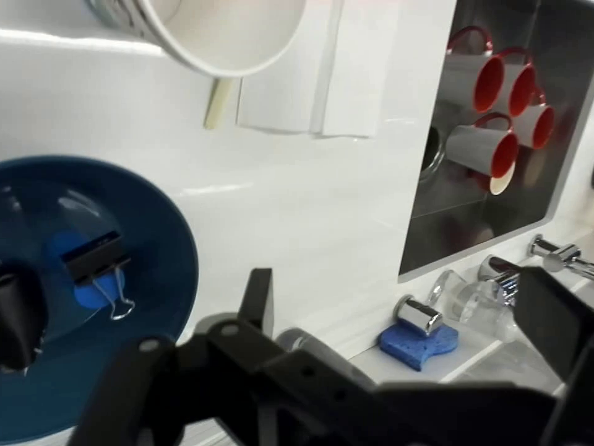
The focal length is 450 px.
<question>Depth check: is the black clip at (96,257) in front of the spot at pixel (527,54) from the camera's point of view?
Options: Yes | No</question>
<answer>Yes</answer>
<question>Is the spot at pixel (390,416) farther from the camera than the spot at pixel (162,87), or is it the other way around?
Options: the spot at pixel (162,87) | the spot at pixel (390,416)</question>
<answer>the spot at pixel (162,87)</answer>
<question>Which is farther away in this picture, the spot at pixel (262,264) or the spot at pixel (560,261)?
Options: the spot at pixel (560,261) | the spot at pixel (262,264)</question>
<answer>the spot at pixel (560,261)</answer>
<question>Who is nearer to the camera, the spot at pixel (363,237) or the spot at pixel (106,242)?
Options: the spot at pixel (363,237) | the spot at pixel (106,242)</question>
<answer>the spot at pixel (106,242)</answer>
